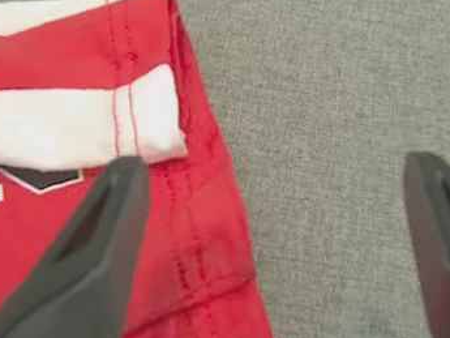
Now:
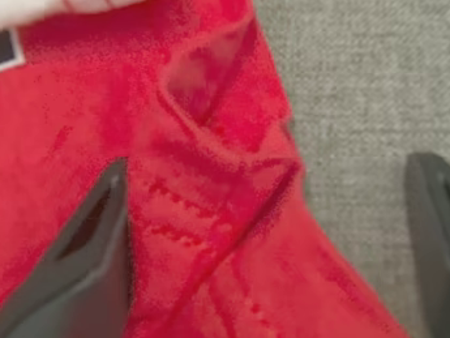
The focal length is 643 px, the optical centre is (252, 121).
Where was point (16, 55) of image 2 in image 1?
[79, 177]
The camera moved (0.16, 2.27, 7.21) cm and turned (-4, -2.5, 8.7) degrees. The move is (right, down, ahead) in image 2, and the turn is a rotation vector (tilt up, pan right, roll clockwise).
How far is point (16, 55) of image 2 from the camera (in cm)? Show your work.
In image 1: (79, 177)
Lens distortion: small
Without the rotation = (79, 177) rotated by (4, 2.5, -8.7) degrees = (116, 155)
Parallax in x = 116 - 16 = 100 px
Pixels from centre = 116 - 252 = -136 px
Depth = (focal length · move right - pixels from centre · move ahead) / parallax = (643 · 0.16 - (-136) · 7.21) / 100 = (102.88 - (-980.56)) / 100 = 1083.44 / 100 = 10.8 cm
